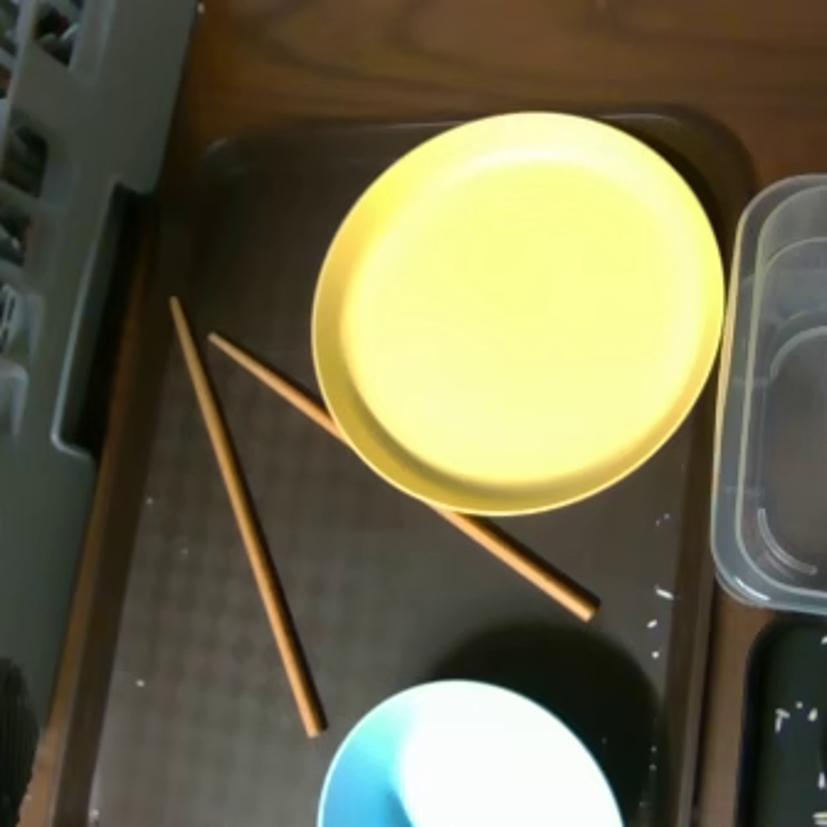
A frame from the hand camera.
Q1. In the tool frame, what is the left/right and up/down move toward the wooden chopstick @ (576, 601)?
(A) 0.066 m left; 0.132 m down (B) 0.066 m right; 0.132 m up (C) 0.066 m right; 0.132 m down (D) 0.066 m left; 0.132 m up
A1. C

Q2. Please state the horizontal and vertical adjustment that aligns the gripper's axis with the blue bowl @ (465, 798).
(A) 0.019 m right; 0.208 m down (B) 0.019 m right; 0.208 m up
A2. A

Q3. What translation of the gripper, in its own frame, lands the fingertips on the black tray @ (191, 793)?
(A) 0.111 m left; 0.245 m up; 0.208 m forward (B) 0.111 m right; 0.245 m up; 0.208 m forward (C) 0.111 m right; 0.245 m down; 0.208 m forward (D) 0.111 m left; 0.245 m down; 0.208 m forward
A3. D

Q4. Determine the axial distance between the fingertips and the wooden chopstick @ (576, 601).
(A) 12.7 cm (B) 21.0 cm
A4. B

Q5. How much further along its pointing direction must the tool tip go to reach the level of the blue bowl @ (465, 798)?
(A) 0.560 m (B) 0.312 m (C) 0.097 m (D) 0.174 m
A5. D

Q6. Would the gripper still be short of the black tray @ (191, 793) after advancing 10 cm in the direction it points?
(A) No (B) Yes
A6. B

